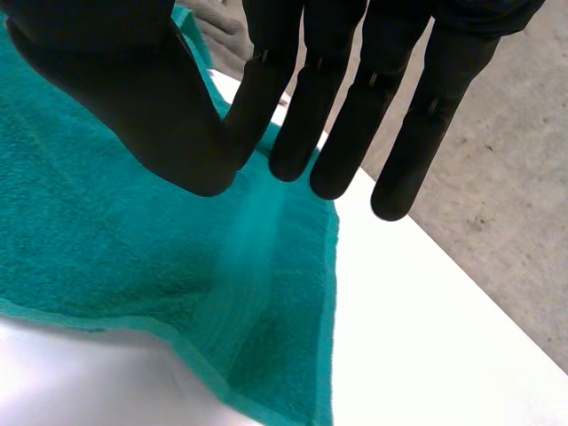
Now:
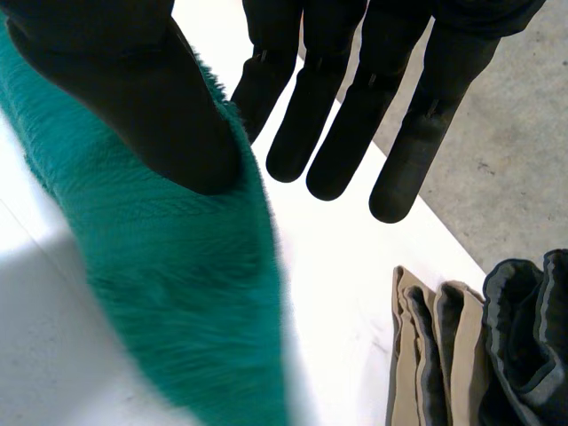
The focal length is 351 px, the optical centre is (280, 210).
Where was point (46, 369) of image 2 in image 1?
out of view
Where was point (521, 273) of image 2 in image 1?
out of view
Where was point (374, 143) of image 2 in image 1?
[473, 281]
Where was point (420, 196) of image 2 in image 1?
[537, 344]
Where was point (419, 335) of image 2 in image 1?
out of view
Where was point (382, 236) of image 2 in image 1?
[515, 404]
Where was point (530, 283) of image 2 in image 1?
out of view
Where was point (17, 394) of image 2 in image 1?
out of view
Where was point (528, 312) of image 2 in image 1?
out of view
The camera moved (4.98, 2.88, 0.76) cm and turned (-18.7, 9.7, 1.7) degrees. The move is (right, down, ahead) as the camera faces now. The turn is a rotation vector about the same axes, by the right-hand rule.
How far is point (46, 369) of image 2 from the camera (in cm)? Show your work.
In image 1: out of view, so can't triangulate
Depth by eye: about 13.4 cm
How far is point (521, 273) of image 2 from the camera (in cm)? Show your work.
In image 1: out of view, so can't triangulate
Depth by eye: about 31.4 cm
